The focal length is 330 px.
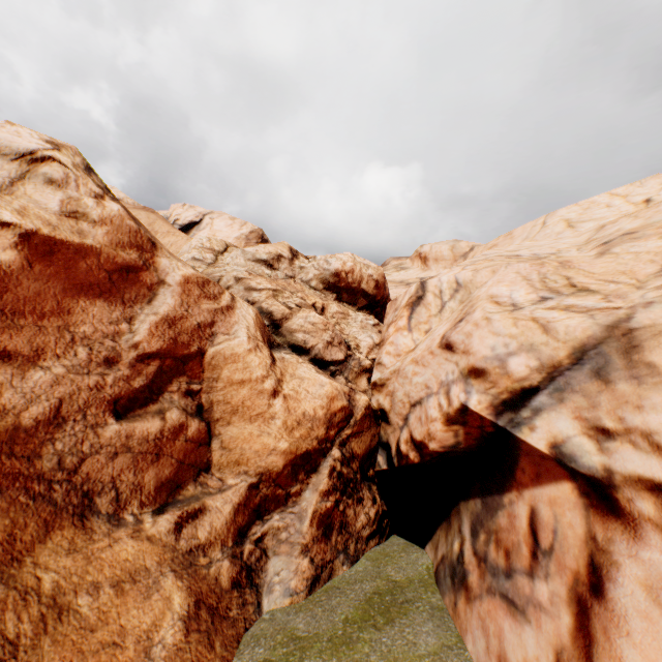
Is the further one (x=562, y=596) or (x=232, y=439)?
(x=232, y=439)

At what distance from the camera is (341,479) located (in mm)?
9320

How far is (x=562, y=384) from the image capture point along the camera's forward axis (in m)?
5.32

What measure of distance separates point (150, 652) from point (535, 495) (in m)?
6.80

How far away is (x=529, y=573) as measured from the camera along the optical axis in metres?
5.19

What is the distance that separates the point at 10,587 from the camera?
4.46m

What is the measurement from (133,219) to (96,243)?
3.07ft

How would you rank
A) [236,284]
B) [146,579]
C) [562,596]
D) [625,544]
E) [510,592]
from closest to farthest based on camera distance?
1. [625,544]
2. [562,596]
3. [510,592]
4. [146,579]
5. [236,284]

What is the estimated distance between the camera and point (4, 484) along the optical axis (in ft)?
16.0

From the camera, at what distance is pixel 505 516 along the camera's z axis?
625 cm

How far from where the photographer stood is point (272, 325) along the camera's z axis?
33.3ft

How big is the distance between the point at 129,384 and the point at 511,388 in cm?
730

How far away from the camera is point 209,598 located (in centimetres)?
684

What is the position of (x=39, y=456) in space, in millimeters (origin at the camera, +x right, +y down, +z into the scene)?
(-4746, 2048, 5395)

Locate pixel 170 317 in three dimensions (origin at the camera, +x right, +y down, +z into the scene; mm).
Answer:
(-3498, -304, 7199)

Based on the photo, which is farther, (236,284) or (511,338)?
(236,284)

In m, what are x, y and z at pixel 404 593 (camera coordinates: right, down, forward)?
(1.86, 6.59, 8.32)

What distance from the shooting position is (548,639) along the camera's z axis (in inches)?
177

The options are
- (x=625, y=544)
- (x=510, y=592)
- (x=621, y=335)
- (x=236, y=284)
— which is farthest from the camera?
(x=236, y=284)

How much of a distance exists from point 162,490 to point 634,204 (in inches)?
693

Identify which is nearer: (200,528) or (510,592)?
(510,592)

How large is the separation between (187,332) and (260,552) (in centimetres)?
575

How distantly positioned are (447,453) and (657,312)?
4607 millimetres
